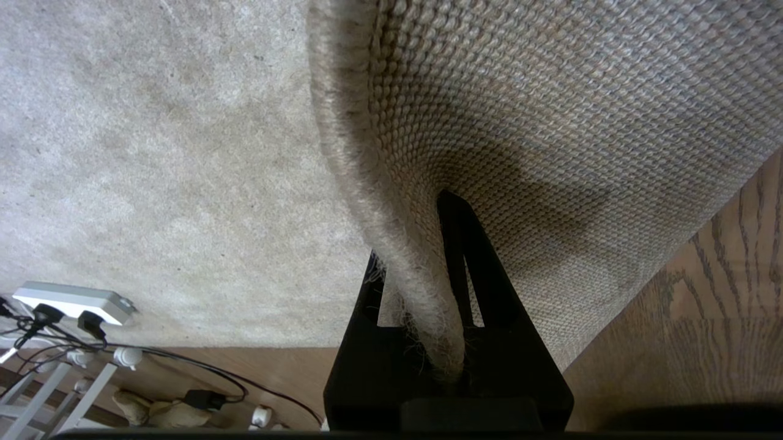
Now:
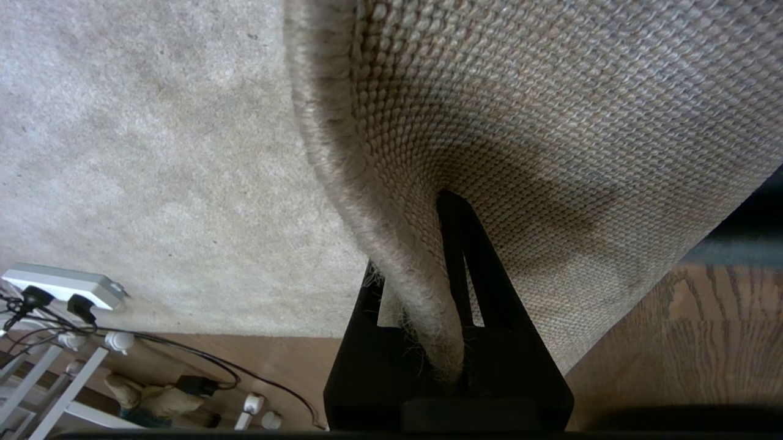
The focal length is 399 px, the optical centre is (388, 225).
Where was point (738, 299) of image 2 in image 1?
[737, 296]
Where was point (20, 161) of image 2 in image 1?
[34, 182]
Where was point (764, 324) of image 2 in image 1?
[764, 320]
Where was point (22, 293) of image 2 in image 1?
[32, 311]
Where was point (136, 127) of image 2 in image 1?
[146, 146]
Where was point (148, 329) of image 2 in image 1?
[157, 343]
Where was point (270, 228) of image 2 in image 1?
[276, 240]
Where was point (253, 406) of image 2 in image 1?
[261, 418]
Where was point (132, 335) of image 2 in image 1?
[140, 350]
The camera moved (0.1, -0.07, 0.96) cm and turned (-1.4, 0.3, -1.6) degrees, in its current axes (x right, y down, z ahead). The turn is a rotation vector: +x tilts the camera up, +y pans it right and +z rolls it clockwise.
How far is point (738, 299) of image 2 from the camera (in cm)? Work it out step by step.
Same point in image 1: (737, 296)
Lens distortion: too large to triangulate
Depth by eye ≈ 31.1 cm
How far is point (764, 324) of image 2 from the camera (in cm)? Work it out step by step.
Same point in image 1: (764, 320)
Lens distortion: too large to triangulate
Depth by eye ≈ 32.6 cm
